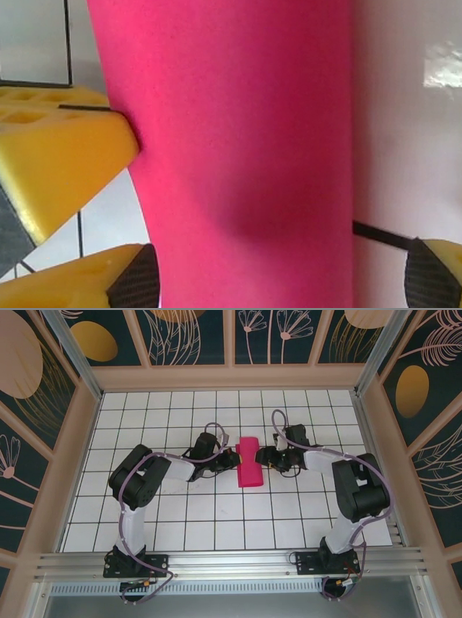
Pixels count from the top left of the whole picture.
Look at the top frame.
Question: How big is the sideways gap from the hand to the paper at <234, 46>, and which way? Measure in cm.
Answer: left: 1 cm

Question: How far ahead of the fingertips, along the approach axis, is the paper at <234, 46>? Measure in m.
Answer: 0.03 m

